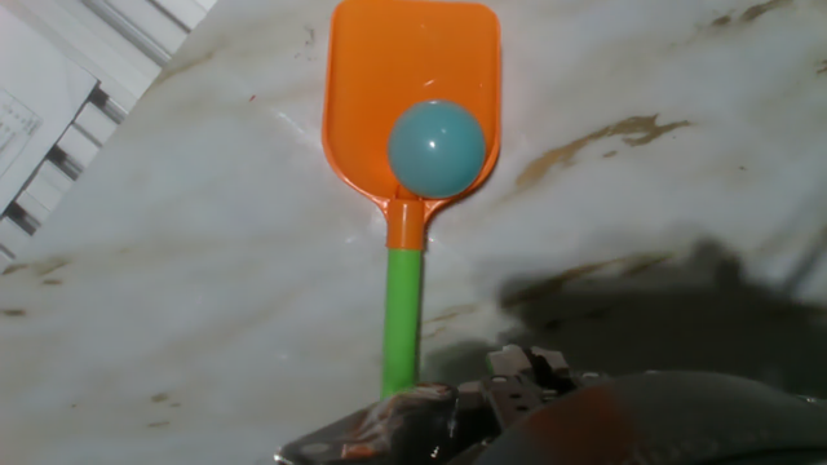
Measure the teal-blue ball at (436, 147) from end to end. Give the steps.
Actual span: about 5.2 cm
Opposite edges: (436, 101), (436, 198)
Span in the image = 198 - 101 = 97 px
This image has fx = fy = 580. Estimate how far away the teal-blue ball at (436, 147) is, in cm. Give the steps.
Depth = focal length * actual span / span in the image = 580 * 5.2 / 97 = 31.1 cm
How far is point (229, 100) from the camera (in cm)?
36.3
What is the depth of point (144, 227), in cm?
36.7
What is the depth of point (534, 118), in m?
0.360
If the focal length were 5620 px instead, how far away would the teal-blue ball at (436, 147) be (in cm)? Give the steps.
Depth = focal length * actual span / span in the image = 5620 * 5.2 / 97 = 301.3 cm
